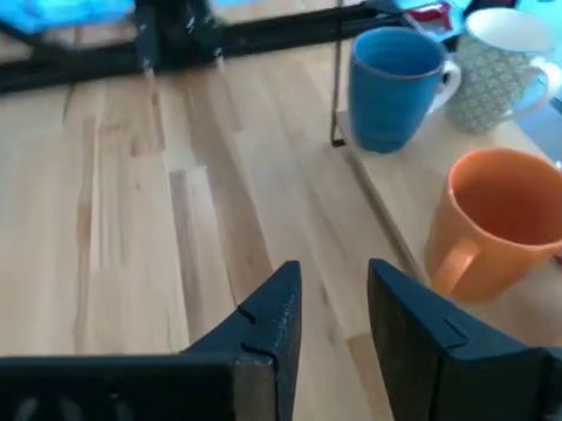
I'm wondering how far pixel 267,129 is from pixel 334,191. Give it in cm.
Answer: about 13.5 centimetres
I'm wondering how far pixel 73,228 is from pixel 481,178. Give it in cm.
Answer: about 40.3 centimetres
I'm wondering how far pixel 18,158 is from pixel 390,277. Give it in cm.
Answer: about 53.9 centimetres
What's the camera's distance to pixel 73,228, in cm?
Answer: about 41.8 centimetres
